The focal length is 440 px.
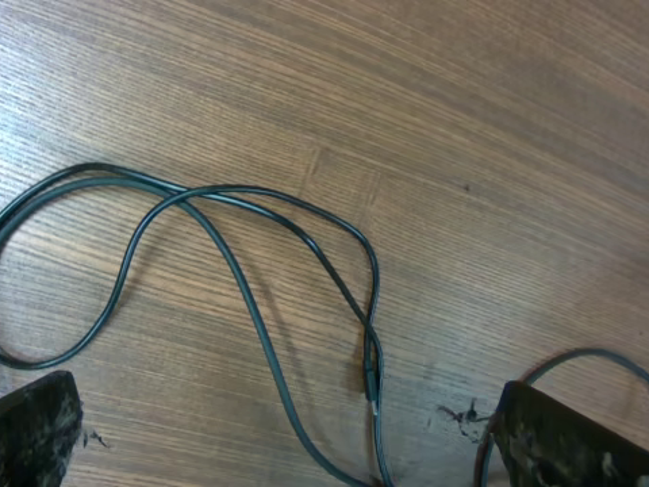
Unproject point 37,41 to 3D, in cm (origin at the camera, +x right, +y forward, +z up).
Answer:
(-13.1, 18.9, 9.2)

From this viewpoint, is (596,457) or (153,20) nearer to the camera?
(596,457)

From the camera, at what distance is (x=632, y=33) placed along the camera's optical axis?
29.3cm

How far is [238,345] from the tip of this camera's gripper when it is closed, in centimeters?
13.0

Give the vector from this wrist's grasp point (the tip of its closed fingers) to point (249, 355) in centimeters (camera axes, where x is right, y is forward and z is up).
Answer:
(-3.1, 12.5, -2.3)

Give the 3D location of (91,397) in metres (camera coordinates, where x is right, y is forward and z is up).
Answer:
(-0.110, 0.198, -0.072)

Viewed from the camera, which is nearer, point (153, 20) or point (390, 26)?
point (153, 20)

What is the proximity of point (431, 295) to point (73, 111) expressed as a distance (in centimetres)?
20.6

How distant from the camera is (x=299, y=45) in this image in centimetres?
22.7

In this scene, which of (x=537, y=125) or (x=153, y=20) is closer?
(x=153, y=20)

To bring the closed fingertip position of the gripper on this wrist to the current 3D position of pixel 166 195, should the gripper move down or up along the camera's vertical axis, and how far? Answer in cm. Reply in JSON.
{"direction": "up", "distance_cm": 5.7}

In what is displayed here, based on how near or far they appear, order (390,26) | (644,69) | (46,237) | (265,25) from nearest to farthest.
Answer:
1. (46,237)
2. (265,25)
3. (390,26)
4. (644,69)

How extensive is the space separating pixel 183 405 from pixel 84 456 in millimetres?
50

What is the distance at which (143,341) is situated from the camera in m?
0.20

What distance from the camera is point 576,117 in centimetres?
28.0

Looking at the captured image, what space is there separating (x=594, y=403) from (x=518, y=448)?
0.24m

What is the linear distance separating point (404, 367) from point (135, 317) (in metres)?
0.14

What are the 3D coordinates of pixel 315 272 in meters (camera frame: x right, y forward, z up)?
(-0.005, 0.230, -0.015)

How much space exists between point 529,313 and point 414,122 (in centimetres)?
13.3

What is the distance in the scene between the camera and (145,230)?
8.05 inches

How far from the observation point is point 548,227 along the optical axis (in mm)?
275

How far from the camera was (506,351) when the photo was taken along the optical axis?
0.875 ft

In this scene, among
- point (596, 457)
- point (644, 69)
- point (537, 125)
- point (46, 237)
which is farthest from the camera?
point (644, 69)

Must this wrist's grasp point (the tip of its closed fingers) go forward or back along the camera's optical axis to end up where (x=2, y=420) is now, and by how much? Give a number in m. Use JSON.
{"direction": "back", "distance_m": 0.028}

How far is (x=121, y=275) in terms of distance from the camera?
0.20m

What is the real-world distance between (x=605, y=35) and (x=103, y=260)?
32.4 centimetres

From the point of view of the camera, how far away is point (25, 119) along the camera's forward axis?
18.8 cm
